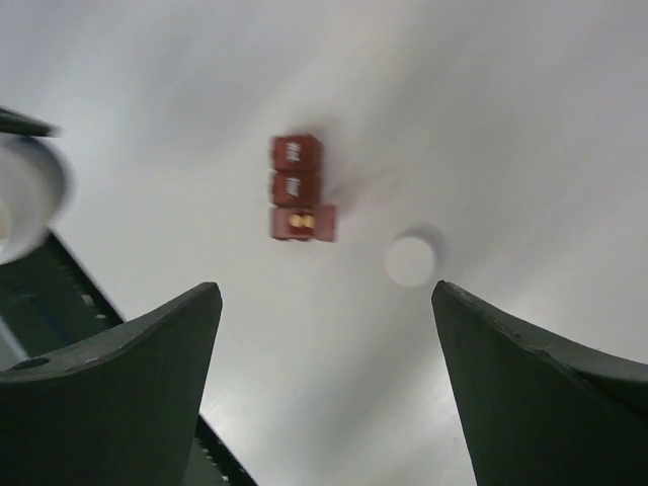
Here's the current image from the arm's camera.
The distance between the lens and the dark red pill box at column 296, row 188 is 0.321 m.
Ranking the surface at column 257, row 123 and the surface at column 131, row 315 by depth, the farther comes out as the surface at column 131, row 315.
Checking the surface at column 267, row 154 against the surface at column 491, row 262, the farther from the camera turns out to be the surface at column 267, row 154.
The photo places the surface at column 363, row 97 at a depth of 0.322 m.
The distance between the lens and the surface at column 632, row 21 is 0.263 m.
